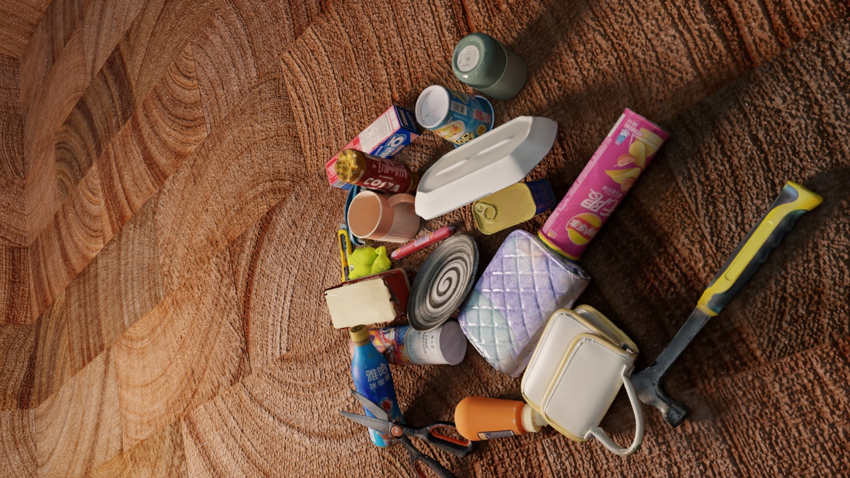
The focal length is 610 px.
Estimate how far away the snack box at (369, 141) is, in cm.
116.7
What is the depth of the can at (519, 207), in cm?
91.7
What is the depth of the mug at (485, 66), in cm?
98.0
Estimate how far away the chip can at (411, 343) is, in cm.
104.8
